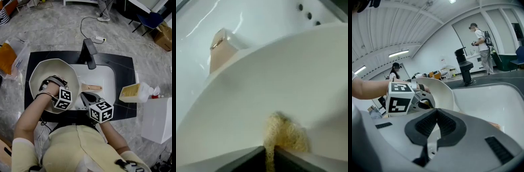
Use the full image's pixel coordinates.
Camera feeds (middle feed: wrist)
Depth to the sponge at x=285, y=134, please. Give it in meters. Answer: 0.113
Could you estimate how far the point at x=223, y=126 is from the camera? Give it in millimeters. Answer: 120
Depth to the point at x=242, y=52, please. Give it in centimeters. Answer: 11.9
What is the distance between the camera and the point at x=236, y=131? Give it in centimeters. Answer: 12.0
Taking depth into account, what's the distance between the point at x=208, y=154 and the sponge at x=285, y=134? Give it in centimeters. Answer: 10.5
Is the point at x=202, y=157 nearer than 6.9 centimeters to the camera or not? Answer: No
